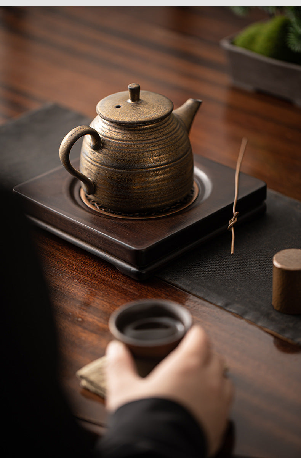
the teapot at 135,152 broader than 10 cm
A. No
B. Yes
B

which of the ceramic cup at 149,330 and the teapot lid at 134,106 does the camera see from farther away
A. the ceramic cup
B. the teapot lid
B

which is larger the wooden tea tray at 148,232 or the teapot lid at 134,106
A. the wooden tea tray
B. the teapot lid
A

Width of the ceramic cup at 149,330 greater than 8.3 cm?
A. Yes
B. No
B

